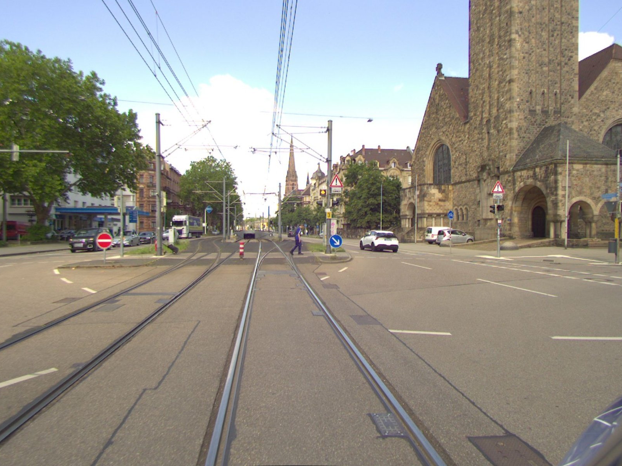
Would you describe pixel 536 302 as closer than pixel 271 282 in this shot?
Yes

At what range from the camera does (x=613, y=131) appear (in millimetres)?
41053

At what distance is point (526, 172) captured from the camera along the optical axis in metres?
34.9

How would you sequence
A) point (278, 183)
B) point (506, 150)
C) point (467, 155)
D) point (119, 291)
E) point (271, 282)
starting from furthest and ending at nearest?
1. point (278, 183)
2. point (467, 155)
3. point (506, 150)
4. point (271, 282)
5. point (119, 291)

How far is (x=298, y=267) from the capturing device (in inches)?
577

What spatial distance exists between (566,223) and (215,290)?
105 ft

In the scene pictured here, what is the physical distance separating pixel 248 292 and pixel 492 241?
32.7m

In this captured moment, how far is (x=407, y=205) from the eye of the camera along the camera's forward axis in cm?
5119

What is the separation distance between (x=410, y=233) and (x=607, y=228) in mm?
19110

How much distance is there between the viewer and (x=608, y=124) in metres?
40.1

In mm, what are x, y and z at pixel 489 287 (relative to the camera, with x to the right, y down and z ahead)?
(4645, 1382, 10276)

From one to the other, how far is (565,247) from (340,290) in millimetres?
26614

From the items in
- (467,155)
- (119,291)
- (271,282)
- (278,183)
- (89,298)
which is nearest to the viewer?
(89,298)

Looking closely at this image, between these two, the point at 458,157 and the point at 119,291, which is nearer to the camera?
the point at 119,291

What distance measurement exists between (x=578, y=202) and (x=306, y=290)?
38.1m

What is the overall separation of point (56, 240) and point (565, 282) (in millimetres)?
46478

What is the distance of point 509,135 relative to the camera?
37.1 metres

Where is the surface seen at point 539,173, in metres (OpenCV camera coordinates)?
(19.28, -4.86, 33.36)

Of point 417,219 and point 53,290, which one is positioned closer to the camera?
point 53,290

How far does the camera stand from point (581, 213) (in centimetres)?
3770

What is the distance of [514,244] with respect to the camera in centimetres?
2937

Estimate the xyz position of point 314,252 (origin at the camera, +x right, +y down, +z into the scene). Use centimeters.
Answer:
(17, 111, 2271)

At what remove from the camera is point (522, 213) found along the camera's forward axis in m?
36.8
